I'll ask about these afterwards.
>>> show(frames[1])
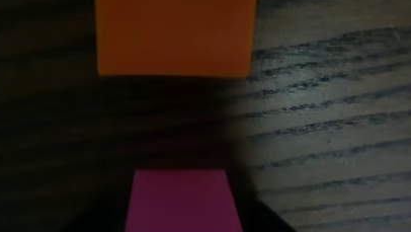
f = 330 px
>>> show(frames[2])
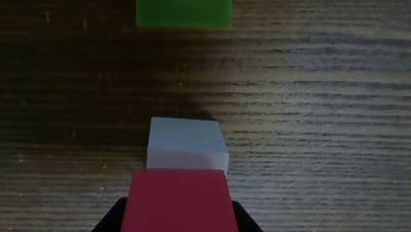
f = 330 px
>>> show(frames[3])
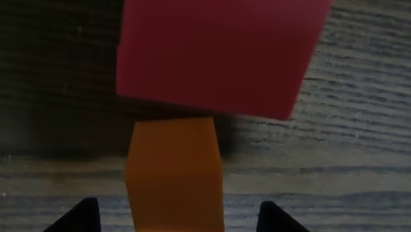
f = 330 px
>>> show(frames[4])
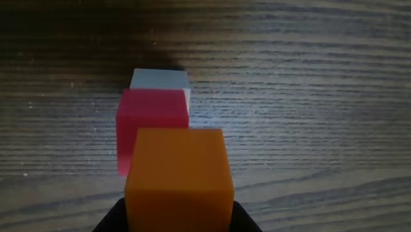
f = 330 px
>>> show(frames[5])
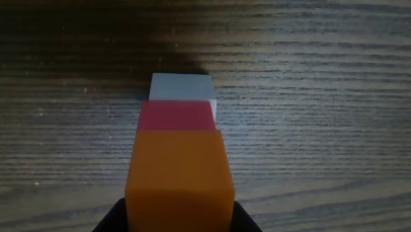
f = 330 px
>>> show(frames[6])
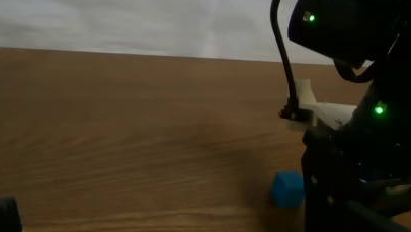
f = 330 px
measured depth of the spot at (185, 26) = 638 millimeters
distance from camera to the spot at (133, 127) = 434 millimeters
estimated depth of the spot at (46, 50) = 573 millimeters
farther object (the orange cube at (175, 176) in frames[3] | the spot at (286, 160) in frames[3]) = the spot at (286, 160) in frames[3]
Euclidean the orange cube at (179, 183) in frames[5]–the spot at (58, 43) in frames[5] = 90 millimeters
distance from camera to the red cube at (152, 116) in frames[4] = 112 millimeters
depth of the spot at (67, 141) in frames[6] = 384 millimeters
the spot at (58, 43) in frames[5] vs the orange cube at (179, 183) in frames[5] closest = the orange cube at (179, 183) in frames[5]
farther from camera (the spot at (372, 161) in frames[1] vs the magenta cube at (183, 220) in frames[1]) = the spot at (372, 161) in frames[1]
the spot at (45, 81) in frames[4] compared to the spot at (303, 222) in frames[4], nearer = the spot at (45, 81) in frames[4]
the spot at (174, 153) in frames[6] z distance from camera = 409 millimeters
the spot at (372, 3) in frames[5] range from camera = 141 millimeters
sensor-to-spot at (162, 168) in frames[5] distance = 86 millimeters
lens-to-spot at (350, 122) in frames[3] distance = 113 millimeters
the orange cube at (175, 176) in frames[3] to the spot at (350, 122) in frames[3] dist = 63 millimeters
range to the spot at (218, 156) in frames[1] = 93 millimeters
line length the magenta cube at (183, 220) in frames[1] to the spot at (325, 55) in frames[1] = 53 millimeters
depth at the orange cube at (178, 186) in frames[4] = 81 millimeters
